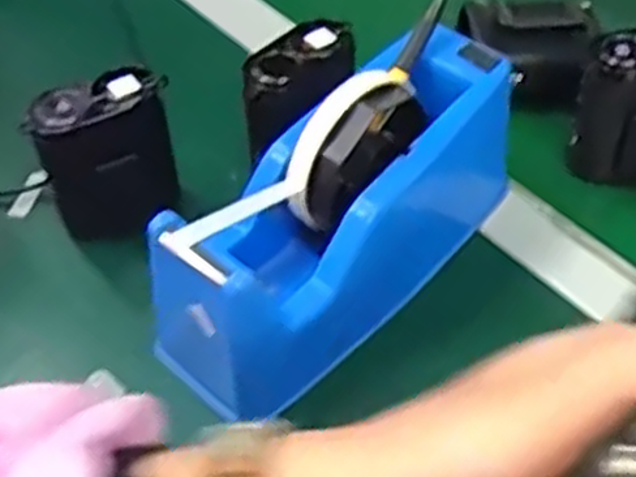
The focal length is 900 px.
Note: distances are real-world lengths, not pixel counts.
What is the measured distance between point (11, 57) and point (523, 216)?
1.205ft

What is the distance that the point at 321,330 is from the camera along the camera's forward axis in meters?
0.412

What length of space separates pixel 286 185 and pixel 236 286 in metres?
0.065

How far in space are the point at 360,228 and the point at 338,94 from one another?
0.061 metres

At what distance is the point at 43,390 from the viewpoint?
0.331m

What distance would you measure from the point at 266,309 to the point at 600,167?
24.6 cm

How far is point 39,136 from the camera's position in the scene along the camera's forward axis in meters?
0.443

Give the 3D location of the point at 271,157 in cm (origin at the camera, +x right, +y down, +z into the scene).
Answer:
(-2.2, -3.9, 43.1)

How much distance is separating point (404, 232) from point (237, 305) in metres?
0.104

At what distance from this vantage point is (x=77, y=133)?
43.9cm

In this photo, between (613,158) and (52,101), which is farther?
(613,158)

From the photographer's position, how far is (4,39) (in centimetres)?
62.7

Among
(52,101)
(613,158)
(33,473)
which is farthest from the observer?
(613,158)

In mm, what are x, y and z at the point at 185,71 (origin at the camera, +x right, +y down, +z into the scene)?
(-102, -129, 689)

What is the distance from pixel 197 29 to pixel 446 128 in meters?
0.317

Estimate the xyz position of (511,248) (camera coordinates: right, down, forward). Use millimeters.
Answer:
(106, 5, 496)

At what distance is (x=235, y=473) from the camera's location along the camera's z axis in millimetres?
277

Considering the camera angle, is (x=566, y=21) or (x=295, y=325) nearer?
(x=295, y=325)

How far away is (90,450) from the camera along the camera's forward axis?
0.984 ft

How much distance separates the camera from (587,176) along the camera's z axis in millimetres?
527

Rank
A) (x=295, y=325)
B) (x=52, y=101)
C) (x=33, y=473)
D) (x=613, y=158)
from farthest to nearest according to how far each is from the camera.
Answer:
(x=613, y=158) > (x=52, y=101) > (x=295, y=325) > (x=33, y=473)

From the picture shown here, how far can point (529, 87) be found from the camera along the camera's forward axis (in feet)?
1.817
